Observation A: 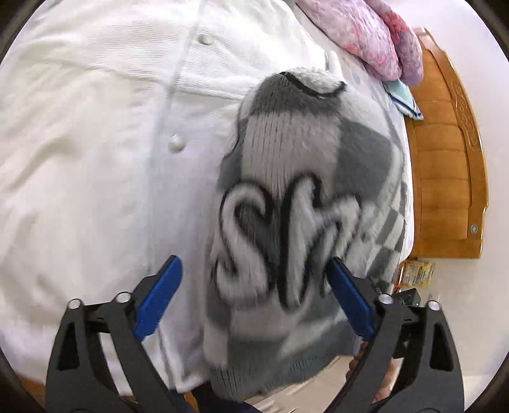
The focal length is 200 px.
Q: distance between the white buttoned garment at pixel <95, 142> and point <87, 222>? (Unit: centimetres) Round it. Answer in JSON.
{"value_cm": 6}

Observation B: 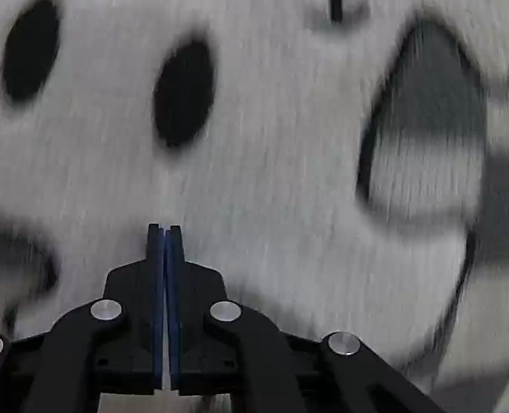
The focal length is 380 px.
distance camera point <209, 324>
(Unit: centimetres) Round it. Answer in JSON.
{"value_cm": 8}

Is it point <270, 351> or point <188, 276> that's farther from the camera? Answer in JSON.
{"value": "point <188, 276>"}

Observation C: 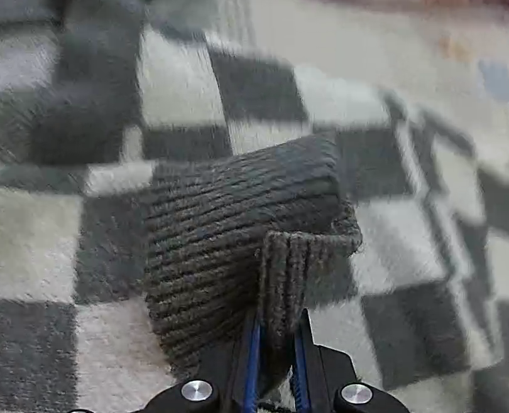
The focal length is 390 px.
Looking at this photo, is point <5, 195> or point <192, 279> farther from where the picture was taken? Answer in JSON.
{"value": "point <5, 195>"}

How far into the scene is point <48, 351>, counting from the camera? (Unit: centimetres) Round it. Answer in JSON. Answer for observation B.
{"value_cm": 6}

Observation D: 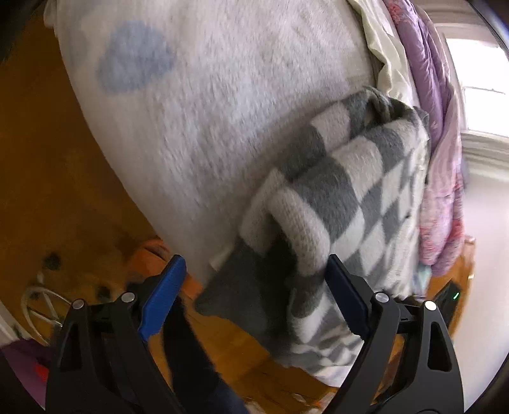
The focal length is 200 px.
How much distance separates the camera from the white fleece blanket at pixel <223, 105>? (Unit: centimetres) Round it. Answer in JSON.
{"value_cm": 15}

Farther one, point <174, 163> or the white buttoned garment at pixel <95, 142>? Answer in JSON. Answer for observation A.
{"value": "point <174, 163>"}

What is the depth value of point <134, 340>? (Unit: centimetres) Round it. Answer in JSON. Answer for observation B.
{"value_cm": 8}

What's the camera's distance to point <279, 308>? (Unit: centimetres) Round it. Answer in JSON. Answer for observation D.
{"value_cm": 16}

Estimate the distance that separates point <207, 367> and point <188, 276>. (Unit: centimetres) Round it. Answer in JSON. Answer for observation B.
{"value_cm": 3}

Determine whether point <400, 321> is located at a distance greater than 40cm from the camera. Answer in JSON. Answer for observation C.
{"value": false}

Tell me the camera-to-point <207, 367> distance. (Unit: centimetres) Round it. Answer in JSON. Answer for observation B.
{"value_cm": 7}

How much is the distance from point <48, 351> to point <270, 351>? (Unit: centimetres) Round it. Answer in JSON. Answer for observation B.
{"value_cm": 5}

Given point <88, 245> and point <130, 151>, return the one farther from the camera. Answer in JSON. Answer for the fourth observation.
{"value": "point <88, 245>"}

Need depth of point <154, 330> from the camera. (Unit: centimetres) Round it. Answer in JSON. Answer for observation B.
{"value_cm": 8}

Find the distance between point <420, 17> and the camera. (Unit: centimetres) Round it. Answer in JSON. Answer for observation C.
{"value_cm": 35}

